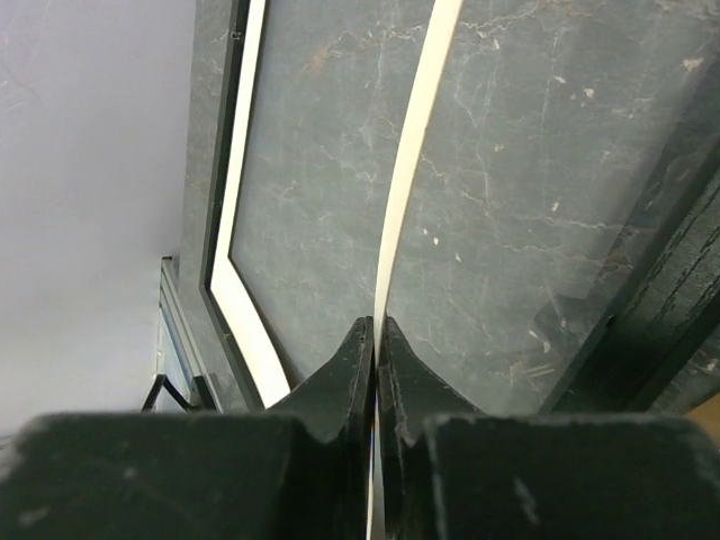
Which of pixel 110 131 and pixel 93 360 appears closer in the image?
pixel 110 131

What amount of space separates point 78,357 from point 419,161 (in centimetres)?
65.9

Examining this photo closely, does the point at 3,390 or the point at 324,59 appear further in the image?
the point at 3,390

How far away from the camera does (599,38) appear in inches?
5.00

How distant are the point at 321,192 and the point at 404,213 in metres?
0.077

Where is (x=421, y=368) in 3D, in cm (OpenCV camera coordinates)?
(1.3, 2.0, 9.9)

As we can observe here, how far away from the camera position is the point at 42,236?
0.580 m

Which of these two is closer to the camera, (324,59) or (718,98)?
(718,98)

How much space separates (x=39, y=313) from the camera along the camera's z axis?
628 mm

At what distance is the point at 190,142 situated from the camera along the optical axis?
50.1 centimetres

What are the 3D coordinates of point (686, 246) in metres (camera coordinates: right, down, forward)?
(0.074, -0.005, 0.106)

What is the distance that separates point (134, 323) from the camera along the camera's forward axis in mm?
701

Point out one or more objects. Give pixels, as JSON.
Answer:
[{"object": "white mat", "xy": [406, 191]}]

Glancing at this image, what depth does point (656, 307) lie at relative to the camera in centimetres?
11.5

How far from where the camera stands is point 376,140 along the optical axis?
0.721 feet

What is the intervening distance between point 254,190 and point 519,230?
238 millimetres

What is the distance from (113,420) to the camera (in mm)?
35
